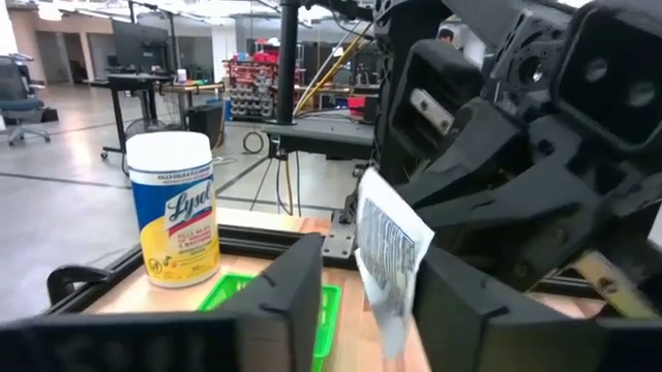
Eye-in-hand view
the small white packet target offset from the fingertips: right by 0.8 cm, up by 0.8 cm, back by 0.7 cm
